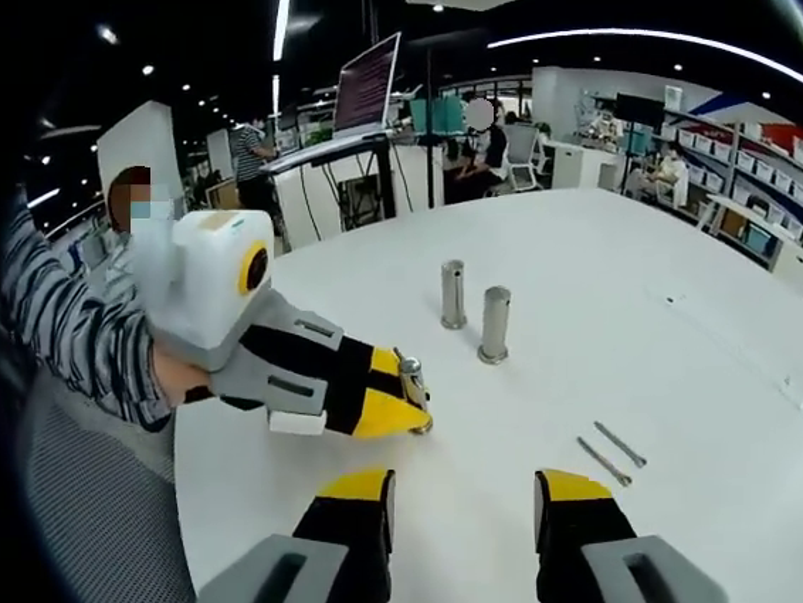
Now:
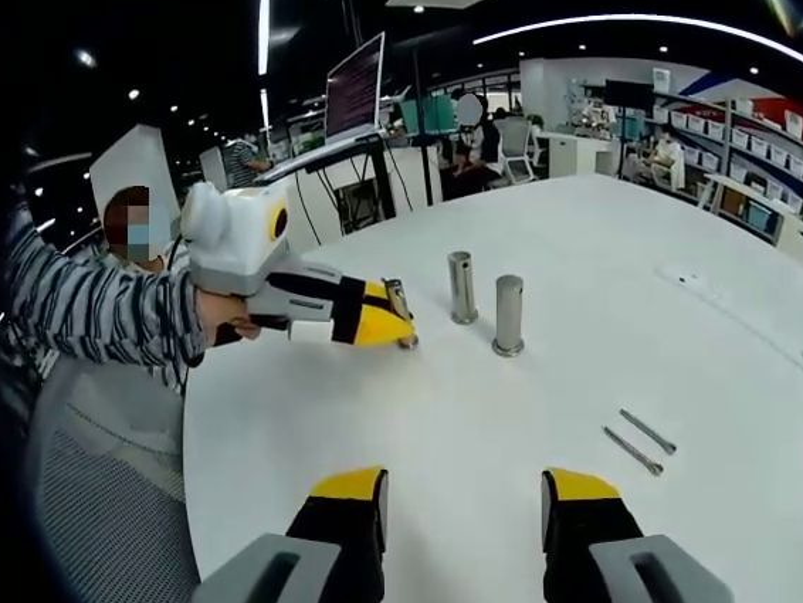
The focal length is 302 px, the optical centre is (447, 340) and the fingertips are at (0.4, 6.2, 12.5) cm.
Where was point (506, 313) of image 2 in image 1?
[492, 323]
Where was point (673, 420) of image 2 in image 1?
[647, 435]
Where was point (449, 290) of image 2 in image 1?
[440, 295]
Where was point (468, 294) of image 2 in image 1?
[459, 301]
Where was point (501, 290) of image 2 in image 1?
[489, 301]
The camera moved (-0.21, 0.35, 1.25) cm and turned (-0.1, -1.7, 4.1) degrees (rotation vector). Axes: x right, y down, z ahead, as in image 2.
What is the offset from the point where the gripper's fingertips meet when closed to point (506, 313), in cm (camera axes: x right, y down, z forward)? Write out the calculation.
Same point in image 1: (492, 323)
Lens distortion: small
Without the rotation = (492, 323) rotated by (0.1, 1.7, -4.1) degrees = (500, 319)
Parallax in x = 500 - 506 = -6 px, too small to triangulate
Depth by eye ~ 21.9 cm
Right of the camera = (x - centre x) * depth / focal length = (506 - 447) * 21.9 / 302 = 4.3 cm
Down from the camera = (y - centre y) * depth / focal length = (313 - 340) * 21.9 / 302 = -2.0 cm
From the fingertips = (right, down, depth) - fingertips = (4.3, -2.0, 21.9) - (0.4, 6.2, 12.5) = (3.9, -8.2, 9.4) cm
Between the fingers? no
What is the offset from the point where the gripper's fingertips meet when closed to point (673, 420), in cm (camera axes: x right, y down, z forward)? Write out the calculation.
Same point in image 1: (647, 435)
Lens distortion: too large to triangulate
Depth by eye ~ 17.1 cm
Right of the camera ~ 16.7 cm
Down from the camera ~ 5.9 cm
From the fingertips = (right, down, depth) - fingertips = (16.7, 5.9, 17.1) - (0.4, 6.2, 12.5) = (16.3, -0.3, 4.6) cm
Between the fingers? no
